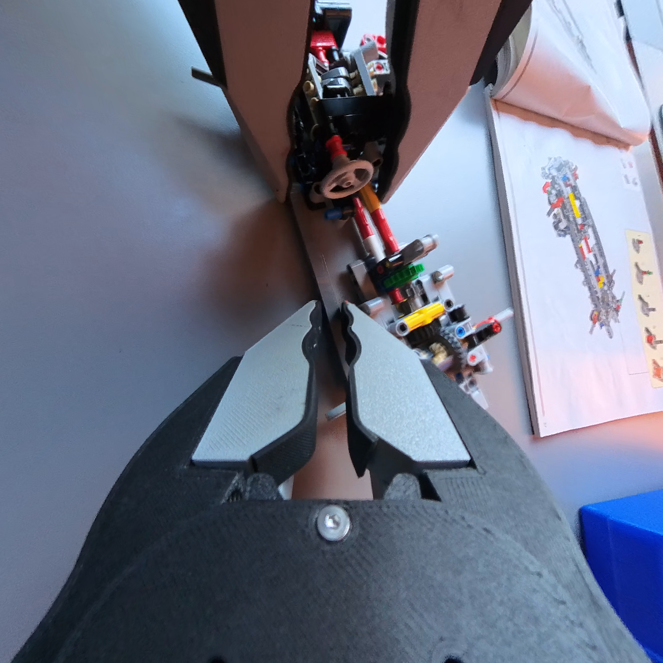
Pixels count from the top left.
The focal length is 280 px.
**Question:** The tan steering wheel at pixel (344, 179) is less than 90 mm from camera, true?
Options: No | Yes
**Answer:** No

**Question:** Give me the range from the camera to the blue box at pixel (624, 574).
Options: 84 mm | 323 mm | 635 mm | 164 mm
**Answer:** 164 mm

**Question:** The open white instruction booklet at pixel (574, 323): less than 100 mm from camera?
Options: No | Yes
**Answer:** No

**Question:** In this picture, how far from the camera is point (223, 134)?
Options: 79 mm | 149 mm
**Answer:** 149 mm

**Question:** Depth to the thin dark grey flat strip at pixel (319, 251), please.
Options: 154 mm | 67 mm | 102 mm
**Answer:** 154 mm

